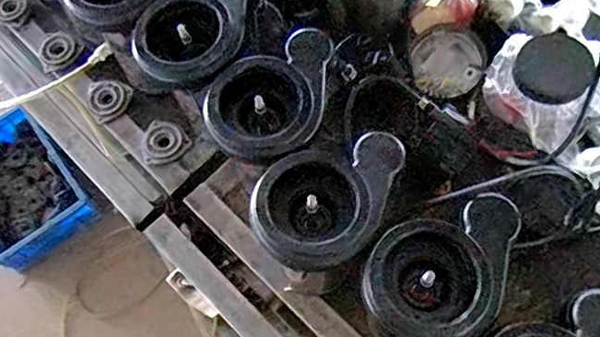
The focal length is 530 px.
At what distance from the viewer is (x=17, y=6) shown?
2.742 feet

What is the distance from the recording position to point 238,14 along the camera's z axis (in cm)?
61.0

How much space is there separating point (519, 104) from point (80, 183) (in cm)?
118.5

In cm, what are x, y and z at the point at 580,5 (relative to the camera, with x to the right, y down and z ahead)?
(37.5, -21.8, 70.2)

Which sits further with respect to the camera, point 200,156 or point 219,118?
point 200,156

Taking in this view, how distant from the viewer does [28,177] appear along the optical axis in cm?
153.8

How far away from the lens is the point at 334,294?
633 millimetres

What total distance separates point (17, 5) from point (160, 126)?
1.058 ft

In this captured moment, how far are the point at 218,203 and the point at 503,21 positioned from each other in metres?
0.46

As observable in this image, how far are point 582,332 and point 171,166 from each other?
528 millimetres

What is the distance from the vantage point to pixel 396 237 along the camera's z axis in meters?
0.49

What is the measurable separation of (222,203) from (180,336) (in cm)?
81.3

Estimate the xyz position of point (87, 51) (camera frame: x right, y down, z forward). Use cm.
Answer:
(-31.7, -17.4, 79.9)

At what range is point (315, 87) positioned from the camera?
555mm

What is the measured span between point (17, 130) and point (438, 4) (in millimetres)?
1289

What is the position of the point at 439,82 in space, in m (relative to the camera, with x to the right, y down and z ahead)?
(0.200, -0.122, 0.751)

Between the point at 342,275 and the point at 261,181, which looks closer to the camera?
the point at 261,181

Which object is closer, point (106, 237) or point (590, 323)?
point (590, 323)

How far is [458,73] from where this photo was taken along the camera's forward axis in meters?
0.74

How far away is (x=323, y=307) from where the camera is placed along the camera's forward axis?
25.10 inches

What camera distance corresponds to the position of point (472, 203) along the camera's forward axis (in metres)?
0.50

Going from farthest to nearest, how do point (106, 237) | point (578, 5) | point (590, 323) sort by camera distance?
point (106, 237)
point (578, 5)
point (590, 323)

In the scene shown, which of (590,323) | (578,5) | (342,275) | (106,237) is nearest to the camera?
(590,323)
